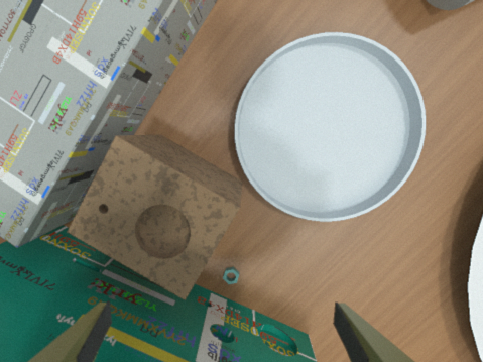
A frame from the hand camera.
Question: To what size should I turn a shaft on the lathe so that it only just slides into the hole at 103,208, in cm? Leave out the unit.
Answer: 0.4

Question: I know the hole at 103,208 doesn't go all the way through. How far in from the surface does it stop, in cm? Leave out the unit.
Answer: 0.6

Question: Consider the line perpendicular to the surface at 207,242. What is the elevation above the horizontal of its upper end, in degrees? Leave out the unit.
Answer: 90

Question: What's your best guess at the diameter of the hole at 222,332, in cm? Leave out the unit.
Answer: 1.5

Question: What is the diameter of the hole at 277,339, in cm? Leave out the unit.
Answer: 2.7

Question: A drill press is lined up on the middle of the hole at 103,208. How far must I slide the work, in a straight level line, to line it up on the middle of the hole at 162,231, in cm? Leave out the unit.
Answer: 2.8

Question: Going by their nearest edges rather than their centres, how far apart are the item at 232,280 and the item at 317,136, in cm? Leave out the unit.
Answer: 5.2

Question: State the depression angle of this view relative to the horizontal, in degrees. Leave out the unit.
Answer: 82

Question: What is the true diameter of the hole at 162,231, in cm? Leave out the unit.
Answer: 2.5

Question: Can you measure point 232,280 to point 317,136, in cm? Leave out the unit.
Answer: 10.8

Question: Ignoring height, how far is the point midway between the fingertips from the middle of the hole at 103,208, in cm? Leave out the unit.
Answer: 6.0

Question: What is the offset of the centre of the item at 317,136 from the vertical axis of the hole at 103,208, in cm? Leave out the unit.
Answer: 11.4

